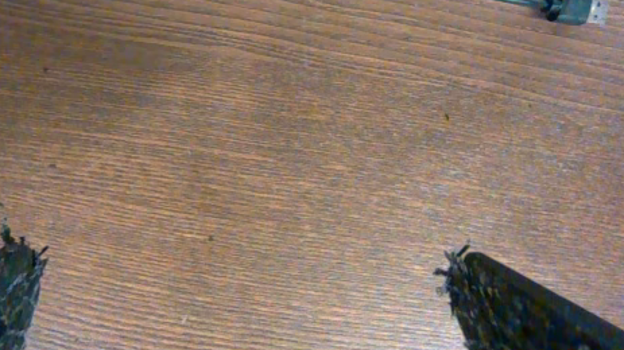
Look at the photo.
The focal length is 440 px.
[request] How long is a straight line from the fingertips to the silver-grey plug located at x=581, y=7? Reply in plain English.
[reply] 8.3 inches away.
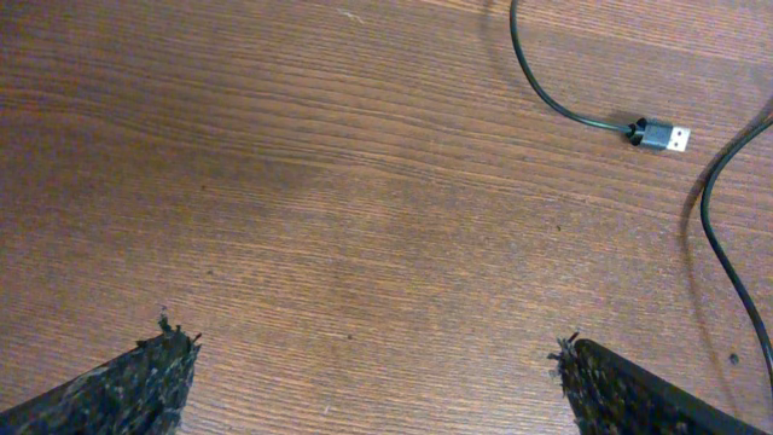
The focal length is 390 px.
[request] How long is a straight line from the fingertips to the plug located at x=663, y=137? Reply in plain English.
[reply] 8.0 inches away.
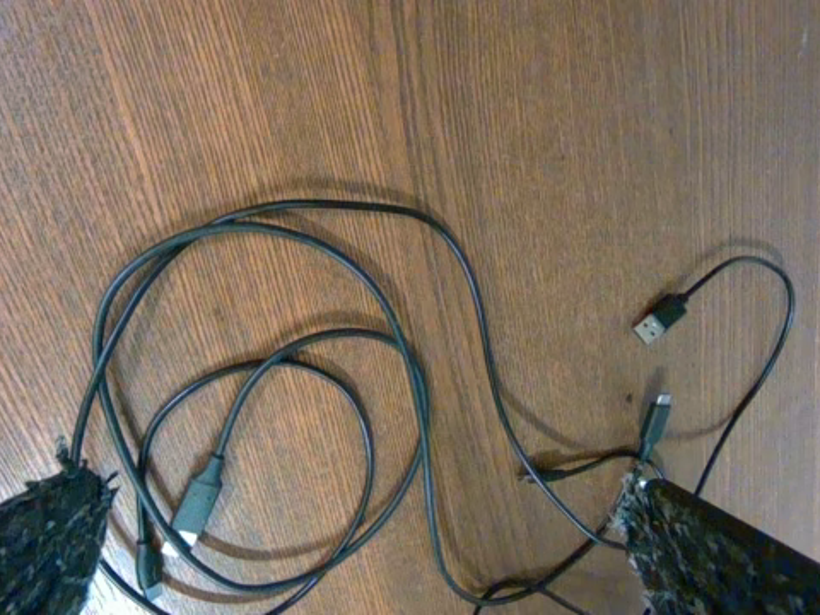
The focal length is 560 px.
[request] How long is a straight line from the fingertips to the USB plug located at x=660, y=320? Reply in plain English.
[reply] 10.7 inches away.
